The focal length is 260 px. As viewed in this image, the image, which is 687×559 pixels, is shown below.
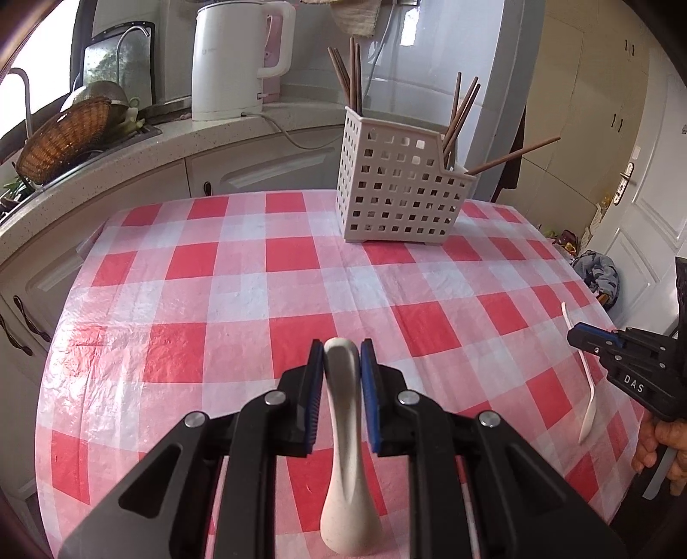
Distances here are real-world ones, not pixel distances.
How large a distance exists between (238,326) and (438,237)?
0.843 feet

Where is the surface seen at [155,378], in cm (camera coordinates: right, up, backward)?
(-14.7, -7.5, -16.1)

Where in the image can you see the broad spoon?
[346, 465]

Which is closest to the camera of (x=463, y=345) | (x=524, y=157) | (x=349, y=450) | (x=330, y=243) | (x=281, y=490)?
(x=349, y=450)

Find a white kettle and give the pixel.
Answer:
(232,60)

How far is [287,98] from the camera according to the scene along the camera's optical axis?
62.5 cm

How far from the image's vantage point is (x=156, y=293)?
0.217 meters

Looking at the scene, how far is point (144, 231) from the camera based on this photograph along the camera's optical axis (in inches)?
11.02

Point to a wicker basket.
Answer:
(65, 138)

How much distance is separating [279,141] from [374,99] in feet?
0.905

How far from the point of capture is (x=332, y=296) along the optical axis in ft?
0.816

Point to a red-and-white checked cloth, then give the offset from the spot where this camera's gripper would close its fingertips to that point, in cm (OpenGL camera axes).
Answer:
(241, 301), offset (-9.2, 1.8, -9.8)

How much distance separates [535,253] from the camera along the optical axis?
0.379m

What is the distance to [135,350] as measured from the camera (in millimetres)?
172

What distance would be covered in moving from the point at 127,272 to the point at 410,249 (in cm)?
34.2

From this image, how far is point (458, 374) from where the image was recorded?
0.203 meters

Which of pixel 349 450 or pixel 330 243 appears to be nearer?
pixel 349 450

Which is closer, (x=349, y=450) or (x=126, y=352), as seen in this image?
(x=349, y=450)

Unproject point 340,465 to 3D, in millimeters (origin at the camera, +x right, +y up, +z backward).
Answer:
(-1, -80, -97)

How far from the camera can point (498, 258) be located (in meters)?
0.342

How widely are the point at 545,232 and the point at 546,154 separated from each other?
2.139ft
